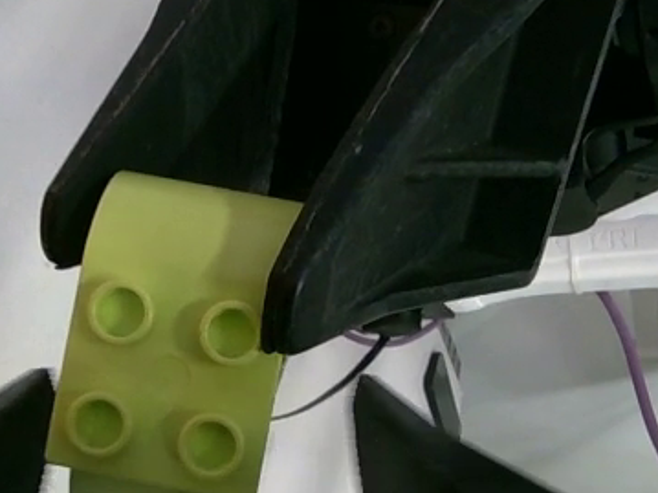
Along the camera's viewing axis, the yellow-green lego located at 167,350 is 0.104 m out.
